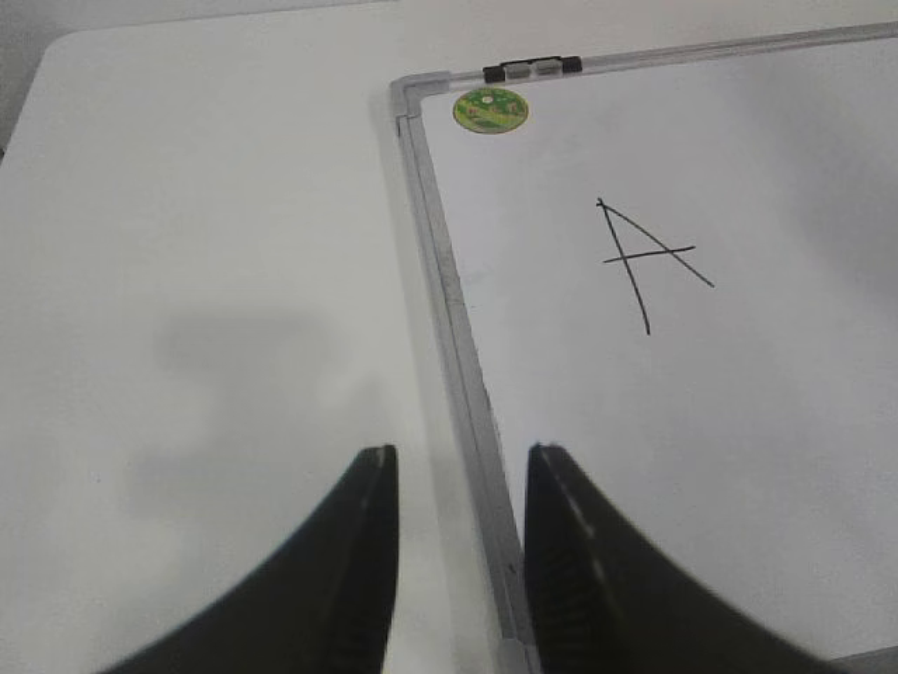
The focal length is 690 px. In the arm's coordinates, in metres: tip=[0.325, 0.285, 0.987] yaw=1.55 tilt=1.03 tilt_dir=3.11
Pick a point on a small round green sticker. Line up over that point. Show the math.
Small round green sticker: at (484, 111)
Where the gripper would land: below the image
Gap right in the image ~ 0.023 m
Gap up in the image ~ 0.392 m
Image right, in the arm's axes = (cos(yaw), sin(yaw)) = (cos(1.55), sin(1.55)) = (0.021, 1.000)
Image up, in the arm's axes = (-sin(yaw), cos(yaw)) = (-1.000, 0.021)
Move = gap right * image right + gap up * image up = 0.023 * (0.021, 1.000) + 0.392 * (-1.000, 0.021) = (-0.392, 0.031) m
Target = tip + move = (0.325, 0.285) + (-0.392, 0.031) = (-0.067, 0.316) m
Length of the move = sqrt((-0.392)**2 + 0.031**2) = 0.393 m
Lined up before the move (within 0.02 m)? 0.393 >= 0.02, so no
